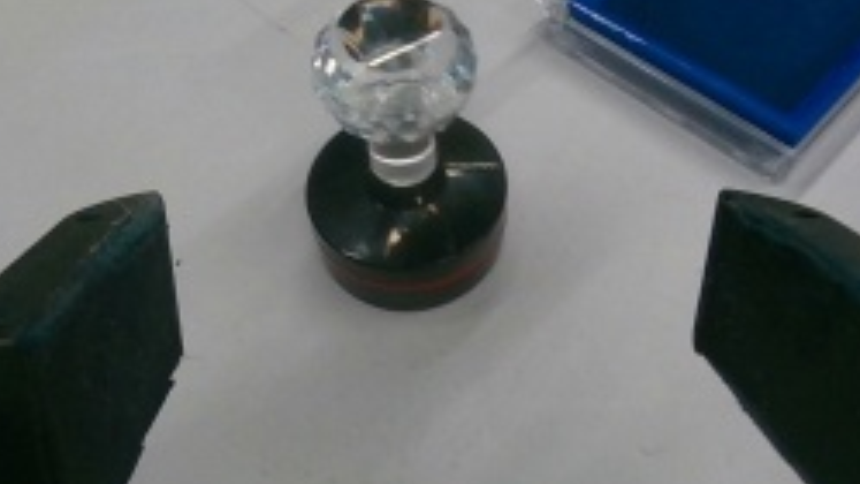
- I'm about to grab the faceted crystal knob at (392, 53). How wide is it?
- About 3.2 centimeters
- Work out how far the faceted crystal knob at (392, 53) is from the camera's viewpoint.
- About 15.2 centimeters
